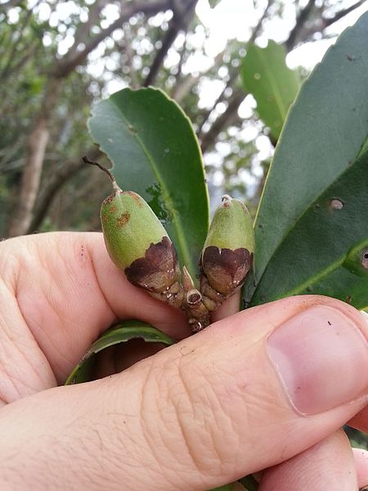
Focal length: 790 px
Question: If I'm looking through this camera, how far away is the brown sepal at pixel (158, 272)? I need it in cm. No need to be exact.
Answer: Maybe 14 centimetres.

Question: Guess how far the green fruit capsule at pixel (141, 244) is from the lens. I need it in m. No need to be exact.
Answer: Close to 0.14 metres.

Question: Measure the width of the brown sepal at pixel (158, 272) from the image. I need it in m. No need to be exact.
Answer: Around 0.01 metres, I'd say.

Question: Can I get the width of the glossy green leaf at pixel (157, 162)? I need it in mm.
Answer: About 21 millimetres across.

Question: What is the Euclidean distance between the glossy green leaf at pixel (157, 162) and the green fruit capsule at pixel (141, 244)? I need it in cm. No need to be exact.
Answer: roughly 3 centimetres

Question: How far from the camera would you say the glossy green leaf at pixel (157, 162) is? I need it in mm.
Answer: Around 165 millimetres.

